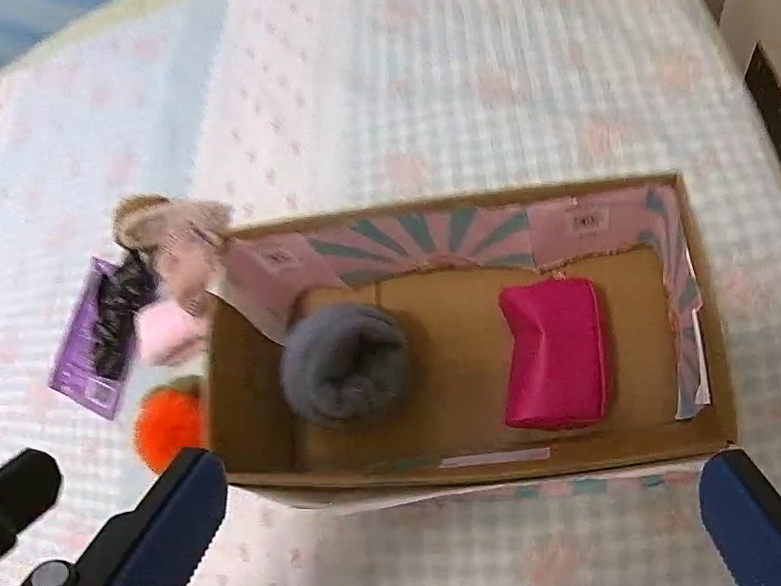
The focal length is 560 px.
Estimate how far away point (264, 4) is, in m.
0.600
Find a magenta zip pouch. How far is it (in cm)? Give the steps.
Position in the image: (555, 357)
Edge pixels: (552, 278), (558, 430)
Size in pixels = √((558 - 552)² + (430 - 278)²) = 152 px
Physical size ≈ 10.1 cm
Depth = focal length · physical size / size in pixels = 560 · 10.1 / 152 = 37.2 cm
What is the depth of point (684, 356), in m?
0.346
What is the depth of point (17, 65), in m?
0.709
